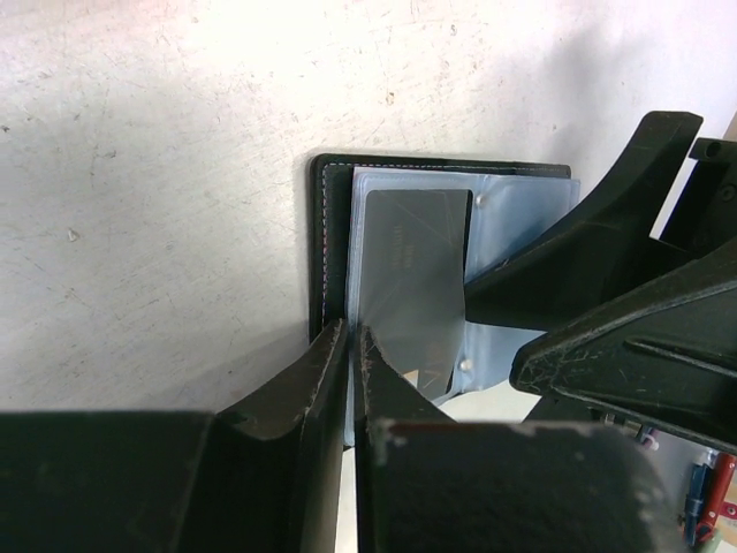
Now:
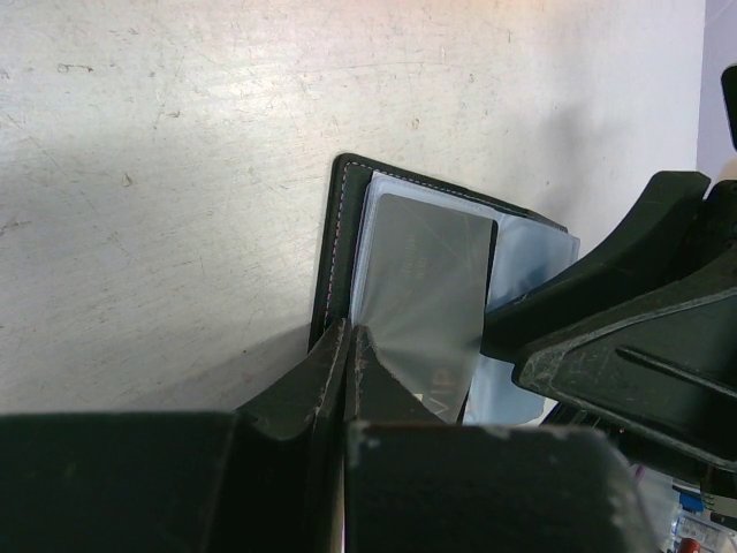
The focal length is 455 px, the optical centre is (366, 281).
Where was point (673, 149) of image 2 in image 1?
[711, 51]
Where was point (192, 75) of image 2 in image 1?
[123, 107]
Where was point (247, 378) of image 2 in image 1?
[237, 396]
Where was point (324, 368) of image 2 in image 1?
on the gripper
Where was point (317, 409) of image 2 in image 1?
on the gripper
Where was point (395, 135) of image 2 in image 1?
[368, 116]
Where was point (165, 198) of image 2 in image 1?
[118, 244]
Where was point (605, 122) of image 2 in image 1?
[623, 42]
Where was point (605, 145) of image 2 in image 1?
[623, 69]
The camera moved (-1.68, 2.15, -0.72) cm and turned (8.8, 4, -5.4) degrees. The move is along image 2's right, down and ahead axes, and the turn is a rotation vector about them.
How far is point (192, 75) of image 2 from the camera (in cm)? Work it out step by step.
Same point in image 1: (123, 107)
Lens distortion: small
Without the rotation = (123, 107) rotated by (-8.8, -4, 5.4) degrees = (108, 155)
Parallax in x = 108 - 192 = -84 px
Pixels from centre = 108 - 366 = -258 px
Depth = (focal length · move right - pixels from centre · move ahead) / parallax = (455 · (-1.68) - (-258) · (-0.72)) / (-84) = (-764.4 - 185.76) / (-84) = -950.16 / (-84) = 11.3 cm
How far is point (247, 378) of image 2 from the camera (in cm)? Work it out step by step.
Same point in image 1: (237, 396)
Lens distortion: small
Without the rotation = (237, 396) rotated by (-8.8, -4, 5.4) degrees = (180, 462)
Parallax in y = 462 - 378 = 84 px
Pixels from centre = 462 - 281 = 181 px
Depth = (focal length · move down - pixels from centre · move ahead) / parallax = (455 · 2.15 - 181 · (-0.72)) / 84 = (978.25 - (-130.32)) / 84 = 1108.57 / 84 = 13.2 cm
